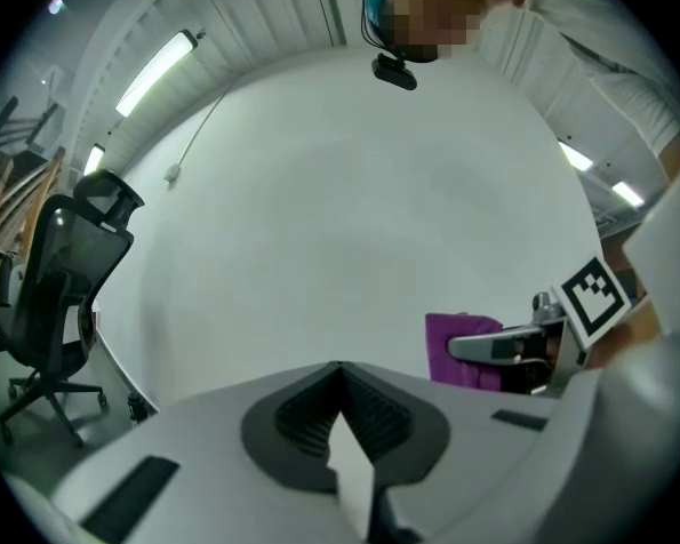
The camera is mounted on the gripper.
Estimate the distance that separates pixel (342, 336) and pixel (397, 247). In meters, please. around 0.240m
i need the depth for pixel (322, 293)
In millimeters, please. around 398mm
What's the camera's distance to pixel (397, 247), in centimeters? around 38.7cm
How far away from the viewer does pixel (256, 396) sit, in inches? around 2.4in
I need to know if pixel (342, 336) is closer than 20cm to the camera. no
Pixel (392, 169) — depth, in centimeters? around 43.0cm
